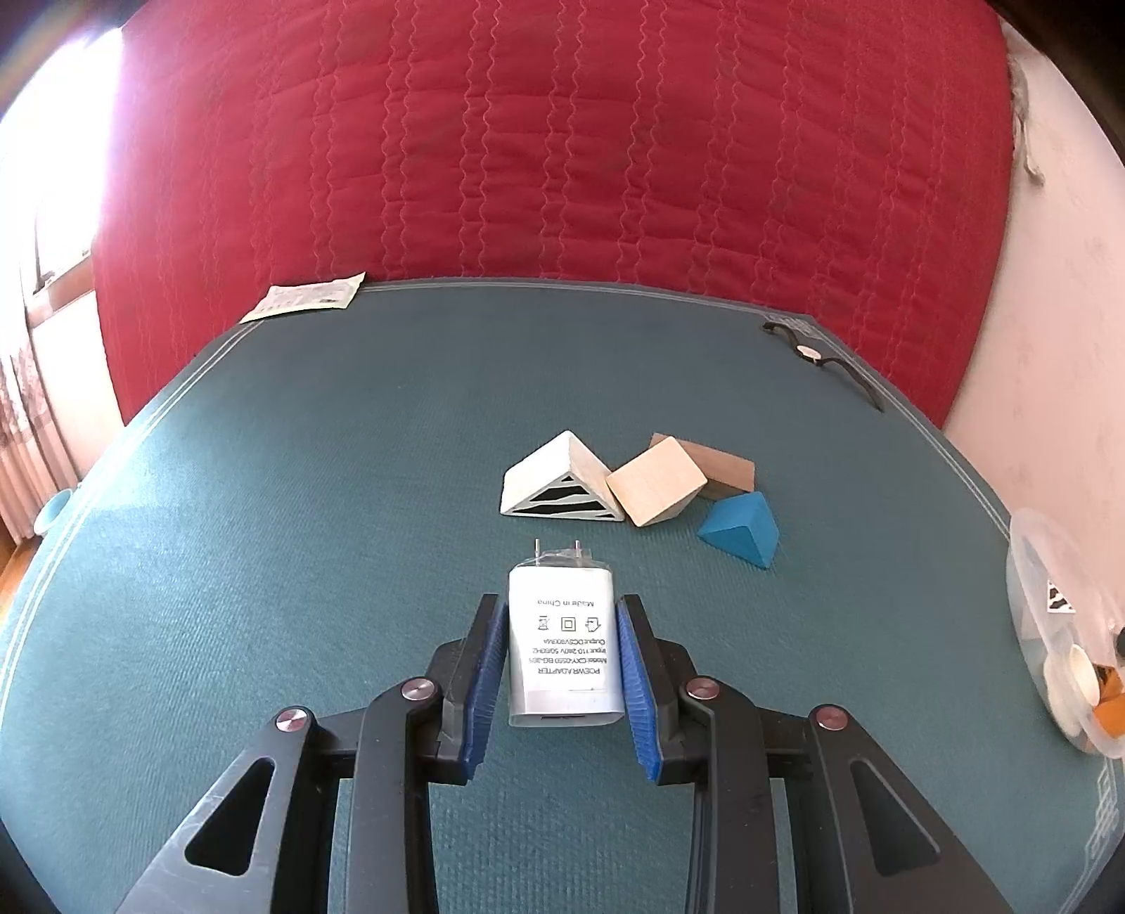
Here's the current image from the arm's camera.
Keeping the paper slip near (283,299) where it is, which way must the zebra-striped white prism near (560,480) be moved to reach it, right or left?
left
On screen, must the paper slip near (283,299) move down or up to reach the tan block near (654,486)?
down
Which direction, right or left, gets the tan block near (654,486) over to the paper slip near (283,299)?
left
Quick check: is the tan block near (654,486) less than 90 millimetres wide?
yes
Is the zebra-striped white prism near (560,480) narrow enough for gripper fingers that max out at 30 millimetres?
no
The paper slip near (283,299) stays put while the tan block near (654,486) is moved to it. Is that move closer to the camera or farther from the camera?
farther
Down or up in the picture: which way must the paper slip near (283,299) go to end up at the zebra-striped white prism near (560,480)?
down
